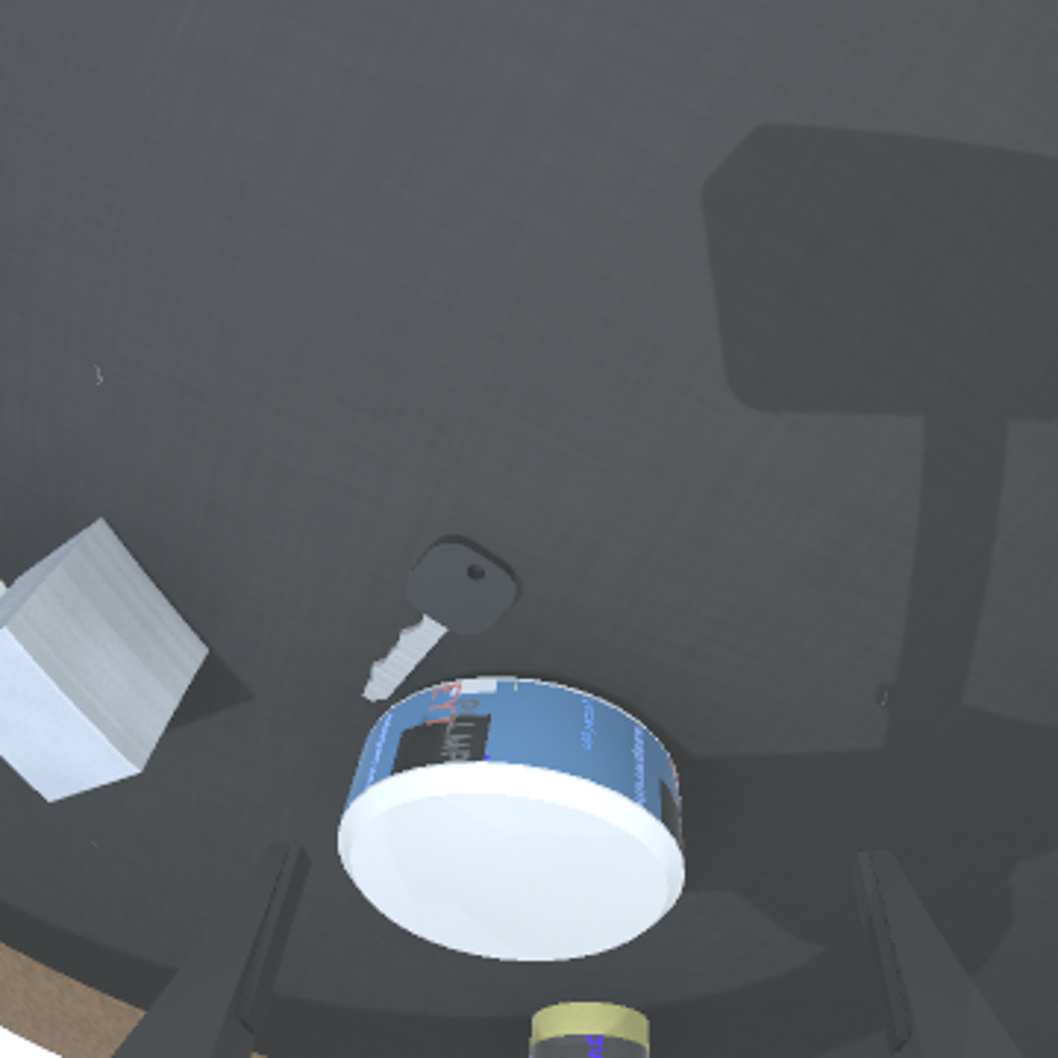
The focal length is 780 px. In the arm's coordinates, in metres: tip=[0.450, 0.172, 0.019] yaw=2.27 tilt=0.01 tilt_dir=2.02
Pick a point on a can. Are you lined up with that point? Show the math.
Can: at (515, 821)
Going straight down, the gripper lands at: (586, 617)
Error right in the picture: about -0.016 m
Error up in the picture: about -0.028 m
Picture right, in the arm's axes = (cos(yaw), sin(yaw)) = (cos(2.27), sin(2.27)) = (-0.644, 0.765)
Picture up, in the arm's axes = (-sin(yaw), cos(yaw)) = (-0.765, -0.644)
Move = error right * picture right + error up * picture up = -0.016 * (-0.644, 0.765) + (-0.028) * (-0.765, -0.644) = (0.032, 0.006) m
Goal = tip + move = (0.450, 0.172) + (0.032, 0.006) = (0.482, 0.178) m
Length of the move = sqrt(0.032^2 + 0.006^2) = 0.033 m
Lined up (within 0.02 m)? 0.033 >= 0.02, so no
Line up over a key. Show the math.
Key: at (445, 603)
Going straight down, the gripper lands at: (586, 617)
Error right in the picture: about -0.031 m
Error up in the picture: about 0.007 m
Picture right, in the arm's axes = (cos(yaw), sin(yaw)) = (cos(2.27), sin(2.27)) = (-0.644, 0.765)
Picture up, in the arm's axes = (-sin(yaw), cos(yaw)) = (-0.765, -0.644)
Move = error right * picture right + error up * picture up = -0.031 * (-0.644, 0.765) + 0.007 * (-0.765, -0.644) = (0.015, -0.028) m
Goal = tip + move = (0.450, 0.172) + (0.015, -0.028) = (0.465, 0.144) m
Length of the move = sqrt(0.015^2 + (-0.028)^2) = 0.032 m
Lined up to begin with (within 0.02 m)? 0.032 >= 0.02, so no
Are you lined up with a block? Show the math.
Block: at (74, 668)
Going straight down, the gripper lands at: (586, 617)
Error right in the picture: about -0.108 m
Error up in the picture: about 0.011 m, ignoring height (the point only appears below the landing spot because of the viewpoint)
Picture right, in the arm's axes = (cos(yaw), sin(yaw)) = (cos(2.27), sin(2.27)) = (-0.644, 0.765)
Picture up, in the arm's axes = (-sin(yaw), cos(yaw)) = (-0.765, -0.644)
Move = error right * picture right + error up * picture up = -0.108 * (-0.644, 0.765) + 0.011 * (-0.765, -0.644) = (0.061, -0.090) m
Goal = tip + move = (0.450, 0.172) + (0.061, -0.090) = (0.511, 0.082) m
Length of the move = sqrt(0.061^2 + (-0.090)^2) = 0.109 m
Lined up (within 0.02 m)? 0.109 >= 0.02, so no
